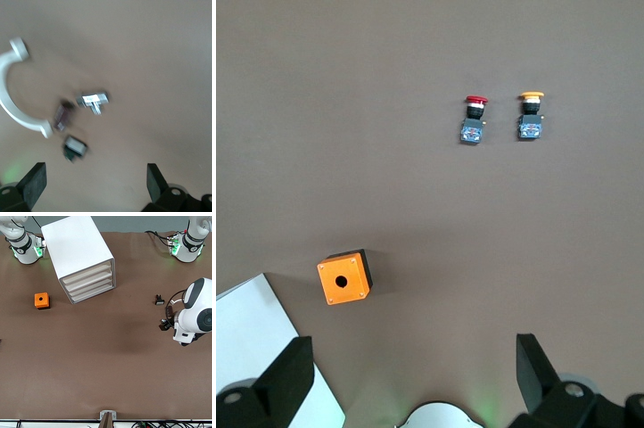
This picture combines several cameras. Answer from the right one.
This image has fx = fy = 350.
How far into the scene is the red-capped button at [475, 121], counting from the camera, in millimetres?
590 millimetres
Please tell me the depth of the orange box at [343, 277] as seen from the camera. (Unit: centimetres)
62.3 centimetres
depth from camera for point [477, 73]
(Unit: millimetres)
602 millimetres
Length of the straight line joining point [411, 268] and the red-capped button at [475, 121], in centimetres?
29.5 centimetres
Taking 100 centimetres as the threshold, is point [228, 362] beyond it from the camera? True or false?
false
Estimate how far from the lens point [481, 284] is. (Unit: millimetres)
662 millimetres
